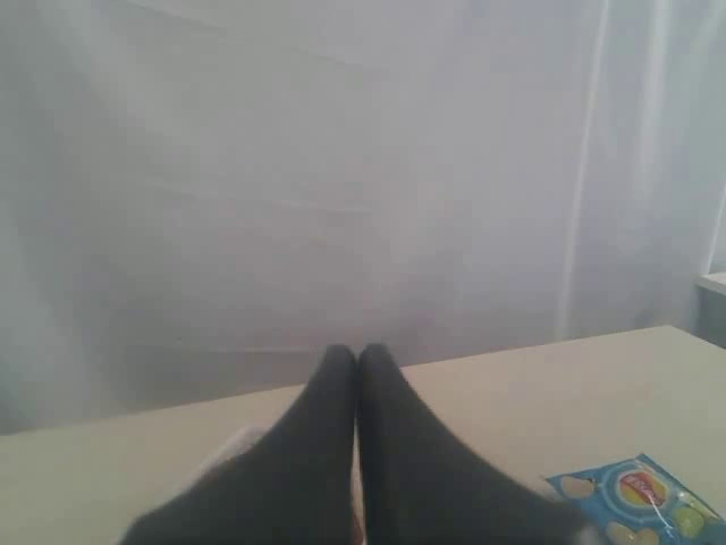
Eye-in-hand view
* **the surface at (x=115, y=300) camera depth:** 871 mm
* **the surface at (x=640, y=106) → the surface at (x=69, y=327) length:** 1110 mm
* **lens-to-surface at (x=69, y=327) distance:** 851 mm
